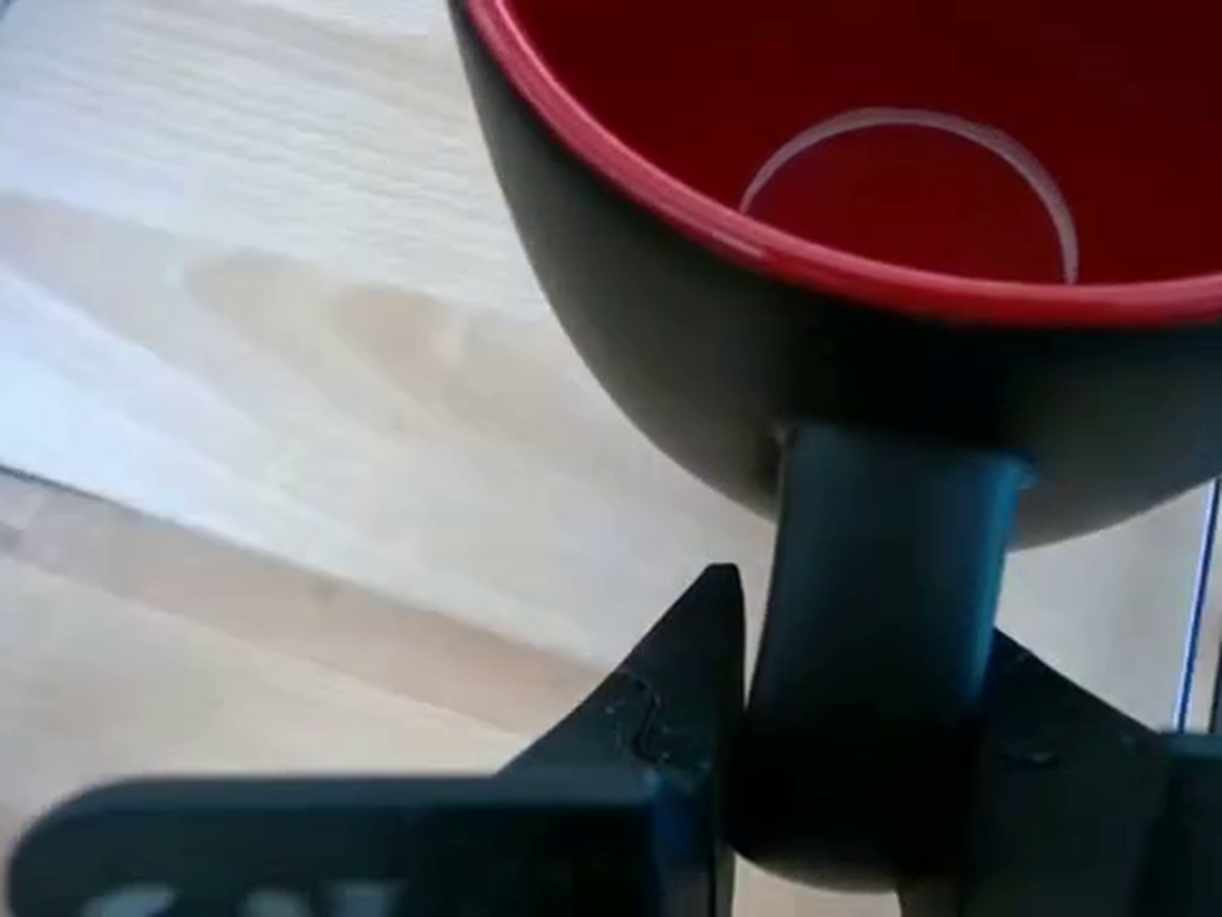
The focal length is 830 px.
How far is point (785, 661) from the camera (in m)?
0.076
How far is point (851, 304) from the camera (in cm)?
6.2
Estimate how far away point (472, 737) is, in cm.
34.0
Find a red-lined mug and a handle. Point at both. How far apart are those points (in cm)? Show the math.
Red-lined mug: pixel (925, 192), depth ≈ 14.8 cm
Handle: pixel (897, 505), depth ≈ 7.6 cm
Gap in the image plane ≈ 5.6 cm
Depth gap = 14.8 - 7.6 = 7.2 cm
Total distance = √(gap in the image plane² + depth gap²) = √(5.6² + 7.2²) = 9.1 cm
